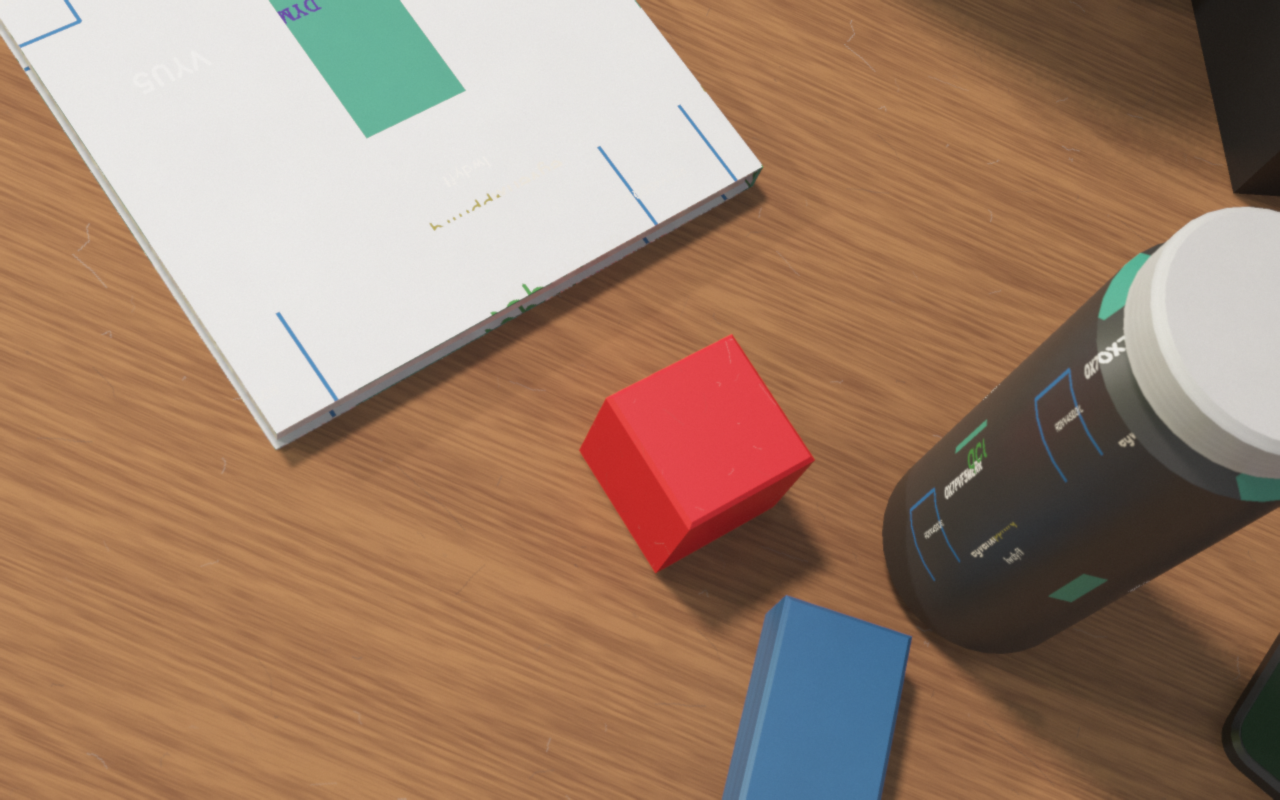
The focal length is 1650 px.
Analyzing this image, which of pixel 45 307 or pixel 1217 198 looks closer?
pixel 45 307

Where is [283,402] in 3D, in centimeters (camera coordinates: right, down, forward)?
(-9.2, 0.1, 42.4)

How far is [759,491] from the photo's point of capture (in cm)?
41.5

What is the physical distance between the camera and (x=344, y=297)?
439mm

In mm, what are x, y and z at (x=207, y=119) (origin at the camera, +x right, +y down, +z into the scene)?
(-118, -77, 450)

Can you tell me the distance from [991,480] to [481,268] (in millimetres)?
152

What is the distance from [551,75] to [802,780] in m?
0.21

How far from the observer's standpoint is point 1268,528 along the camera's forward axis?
0.49 meters

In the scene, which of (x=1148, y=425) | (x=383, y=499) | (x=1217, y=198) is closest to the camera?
(x=1148, y=425)

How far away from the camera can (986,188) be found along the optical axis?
51.4 centimetres

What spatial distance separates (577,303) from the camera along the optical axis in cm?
46.7

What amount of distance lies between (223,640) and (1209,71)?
1.202ft

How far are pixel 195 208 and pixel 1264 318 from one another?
0.885 ft

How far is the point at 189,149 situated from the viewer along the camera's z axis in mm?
445

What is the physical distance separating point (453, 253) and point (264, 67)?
0.08 m

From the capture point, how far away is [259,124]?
453mm

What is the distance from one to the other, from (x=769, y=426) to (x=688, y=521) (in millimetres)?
35

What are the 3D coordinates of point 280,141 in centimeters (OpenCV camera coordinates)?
(-9.9, -7.1, 45.2)

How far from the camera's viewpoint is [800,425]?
18.41 inches

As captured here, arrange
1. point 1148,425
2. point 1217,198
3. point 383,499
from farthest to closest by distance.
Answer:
point 1217,198
point 383,499
point 1148,425

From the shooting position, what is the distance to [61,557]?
40.9cm

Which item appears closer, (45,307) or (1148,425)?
(1148,425)
